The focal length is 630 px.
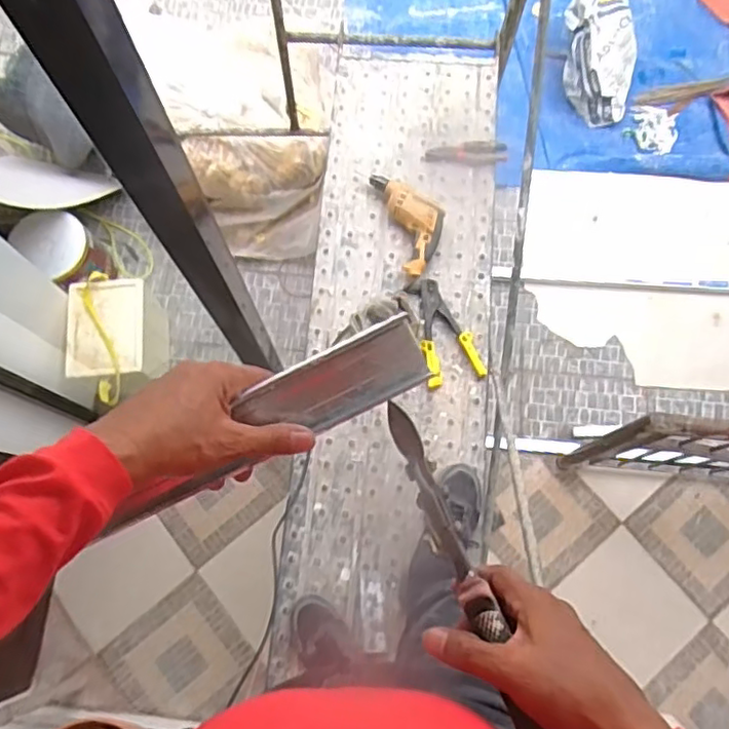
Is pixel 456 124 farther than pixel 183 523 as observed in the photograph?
No

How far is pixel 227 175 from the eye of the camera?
229.9 centimetres

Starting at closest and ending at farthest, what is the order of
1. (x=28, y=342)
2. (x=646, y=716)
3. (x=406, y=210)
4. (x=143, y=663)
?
(x=646, y=716) → (x=406, y=210) → (x=28, y=342) → (x=143, y=663)

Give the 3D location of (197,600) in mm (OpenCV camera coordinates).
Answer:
(-582, 822, 2208)

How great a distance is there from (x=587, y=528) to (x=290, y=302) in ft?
4.60

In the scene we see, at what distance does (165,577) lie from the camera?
2.23 m

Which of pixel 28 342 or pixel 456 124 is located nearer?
pixel 456 124

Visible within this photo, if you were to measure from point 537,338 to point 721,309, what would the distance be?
710 mm

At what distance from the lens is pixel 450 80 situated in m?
1.69

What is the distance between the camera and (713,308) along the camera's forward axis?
242.8 cm

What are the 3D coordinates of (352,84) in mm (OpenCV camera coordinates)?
(-32, -749, 1695)

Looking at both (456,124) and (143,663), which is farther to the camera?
(143,663)

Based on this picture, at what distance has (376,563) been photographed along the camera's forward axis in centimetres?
133.6

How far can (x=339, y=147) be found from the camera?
164.3 cm

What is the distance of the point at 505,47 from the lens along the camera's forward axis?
171.2 centimetres

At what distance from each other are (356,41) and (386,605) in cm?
144.1

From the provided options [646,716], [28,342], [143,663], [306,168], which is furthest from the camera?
[306,168]

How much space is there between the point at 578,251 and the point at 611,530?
1090 mm

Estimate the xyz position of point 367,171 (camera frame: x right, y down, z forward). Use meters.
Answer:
(0.007, -0.491, 1.614)

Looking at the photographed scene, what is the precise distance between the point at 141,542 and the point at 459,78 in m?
1.81

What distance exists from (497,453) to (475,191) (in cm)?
64.3

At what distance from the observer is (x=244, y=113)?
2388mm

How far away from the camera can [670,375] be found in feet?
7.96
